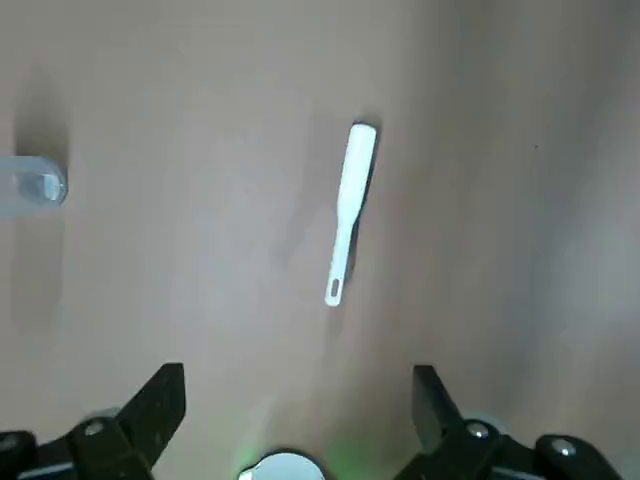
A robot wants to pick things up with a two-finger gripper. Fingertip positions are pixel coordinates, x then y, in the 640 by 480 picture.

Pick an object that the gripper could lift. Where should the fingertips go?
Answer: [[330, 209], [363, 215]]

